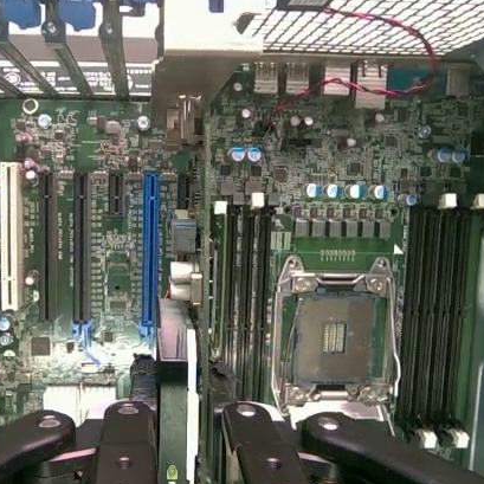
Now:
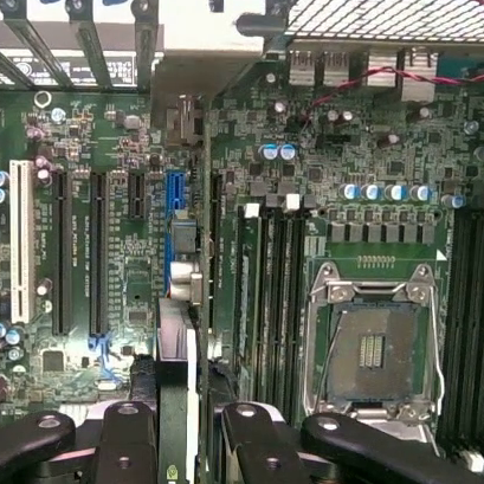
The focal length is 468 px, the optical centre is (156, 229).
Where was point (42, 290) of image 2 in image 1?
[29, 280]
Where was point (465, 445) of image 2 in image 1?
[420, 424]
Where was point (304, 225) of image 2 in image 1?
[270, 221]
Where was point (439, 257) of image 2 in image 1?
[396, 251]
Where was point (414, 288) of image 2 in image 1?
[372, 279]
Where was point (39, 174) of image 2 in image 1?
[27, 175]
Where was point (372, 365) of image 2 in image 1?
[334, 350]
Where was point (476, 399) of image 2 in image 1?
[431, 382]
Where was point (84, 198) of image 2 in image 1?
[68, 196]
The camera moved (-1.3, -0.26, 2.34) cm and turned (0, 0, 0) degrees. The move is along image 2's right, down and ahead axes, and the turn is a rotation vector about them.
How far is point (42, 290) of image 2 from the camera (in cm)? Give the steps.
In image 1: (29, 280)
Lens distortion: small
Corrected for the turn = (29, 280) rotated by (0, 0, 0) degrees = (29, 280)
Parallax in x = 29 - 42 = -13 px
Pixels from centre = 29 - 156 = -127 px
Depth = (focal length · move right - pixels from centre · move ahead) / parallax = (468 · (-1.3) - (-127) · 2.34) / (-13) = (-608.4 - (-297.18)) / (-13) = -311.22 / (-13) = 23.9 cm
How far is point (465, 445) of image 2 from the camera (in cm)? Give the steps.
In image 1: (420, 424)
Lens distortion: too large to triangulate
Depth by eye ≈ 26.7 cm
